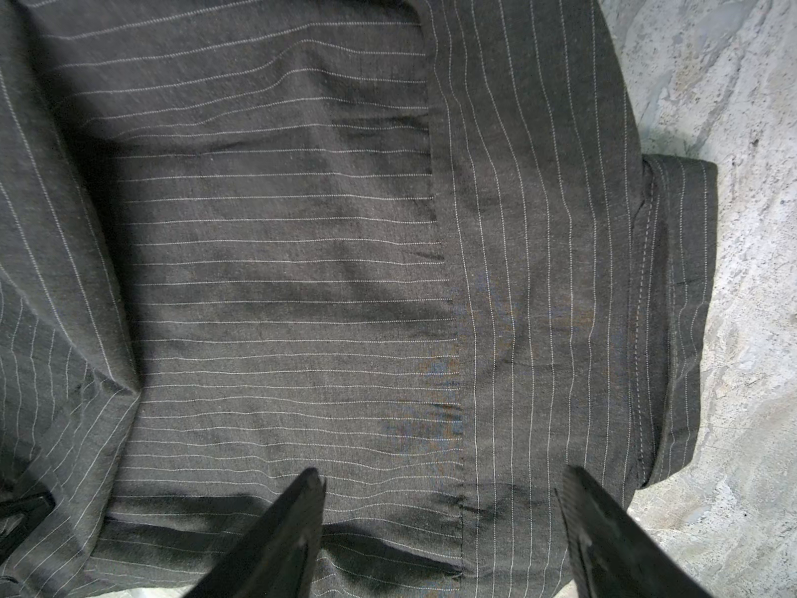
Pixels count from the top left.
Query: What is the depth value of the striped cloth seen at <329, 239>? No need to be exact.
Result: 0.20 m.
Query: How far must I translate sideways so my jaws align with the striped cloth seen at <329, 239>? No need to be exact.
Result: Left: 0.06 m.
